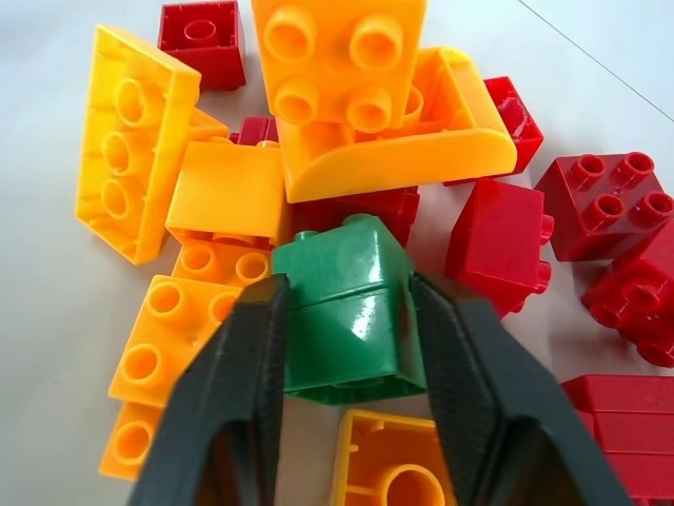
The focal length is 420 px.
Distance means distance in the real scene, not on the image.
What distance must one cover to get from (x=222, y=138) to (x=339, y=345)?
72 mm

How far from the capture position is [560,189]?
12.8 centimetres

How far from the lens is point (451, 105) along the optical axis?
0.343 feet

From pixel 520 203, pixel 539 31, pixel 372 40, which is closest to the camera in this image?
pixel 372 40

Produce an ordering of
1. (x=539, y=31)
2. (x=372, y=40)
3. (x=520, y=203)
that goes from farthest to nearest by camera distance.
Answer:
(x=539, y=31)
(x=520, y=203)
(x=372, y=40)

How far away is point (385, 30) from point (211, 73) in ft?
0.335

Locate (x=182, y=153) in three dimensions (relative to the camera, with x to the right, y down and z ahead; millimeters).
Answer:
(-42, -28, 116)

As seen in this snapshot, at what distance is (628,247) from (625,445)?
0.059 meters

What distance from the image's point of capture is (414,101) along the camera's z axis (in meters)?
0.106

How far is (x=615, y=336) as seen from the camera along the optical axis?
12.1 centimetres

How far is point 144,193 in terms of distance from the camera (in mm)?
119

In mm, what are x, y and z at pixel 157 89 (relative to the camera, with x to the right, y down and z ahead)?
(-46, -43, 108)

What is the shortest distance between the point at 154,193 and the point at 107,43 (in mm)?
42

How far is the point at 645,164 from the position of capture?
0.407 ft

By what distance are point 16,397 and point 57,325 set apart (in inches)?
0.82

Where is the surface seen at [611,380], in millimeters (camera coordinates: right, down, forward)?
(68, 31, 100)

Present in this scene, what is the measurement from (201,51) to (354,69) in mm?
86

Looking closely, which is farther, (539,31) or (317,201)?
(539,31)

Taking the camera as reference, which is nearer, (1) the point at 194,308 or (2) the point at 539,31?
(1) the point at 194,308

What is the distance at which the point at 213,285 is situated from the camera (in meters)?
0.101

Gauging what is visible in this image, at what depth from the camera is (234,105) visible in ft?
0.528

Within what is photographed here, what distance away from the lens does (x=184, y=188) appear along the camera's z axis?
109mm

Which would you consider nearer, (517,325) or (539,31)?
(517,325)
